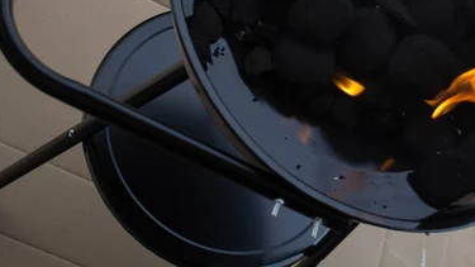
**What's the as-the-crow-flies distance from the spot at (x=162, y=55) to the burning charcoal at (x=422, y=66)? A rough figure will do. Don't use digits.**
Thirty-five centimetres.

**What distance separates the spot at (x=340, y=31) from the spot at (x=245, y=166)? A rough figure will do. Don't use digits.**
Fourteen centimetres.

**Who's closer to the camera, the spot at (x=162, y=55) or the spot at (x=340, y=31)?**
The spot at (x=340, y=31).

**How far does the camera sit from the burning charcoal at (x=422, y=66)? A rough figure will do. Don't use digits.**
Ninety-five centimetres.

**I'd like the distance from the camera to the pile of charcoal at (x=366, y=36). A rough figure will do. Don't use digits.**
Ninety-six centimetres.

